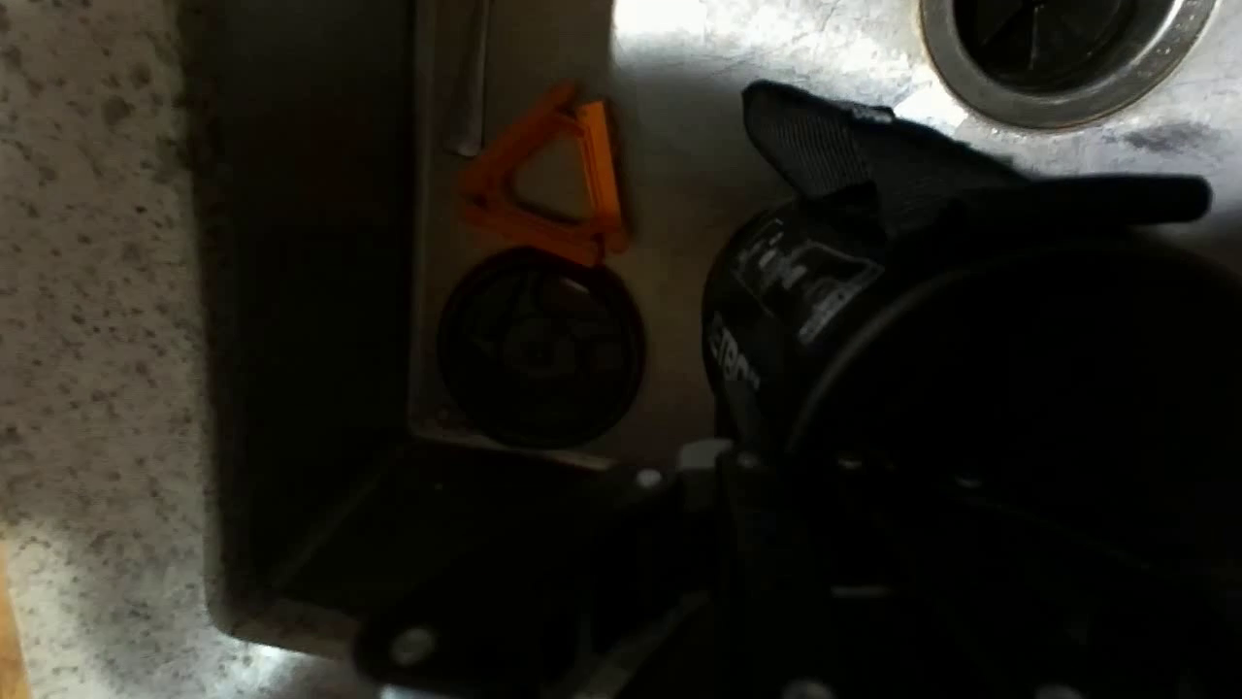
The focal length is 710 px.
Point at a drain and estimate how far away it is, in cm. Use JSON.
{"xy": [1042, 97], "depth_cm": 30.8}
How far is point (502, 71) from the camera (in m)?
0.330
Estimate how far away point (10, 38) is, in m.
0.191
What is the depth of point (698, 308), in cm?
35.6
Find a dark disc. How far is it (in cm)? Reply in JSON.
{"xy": [539, 353], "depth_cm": 36.5}
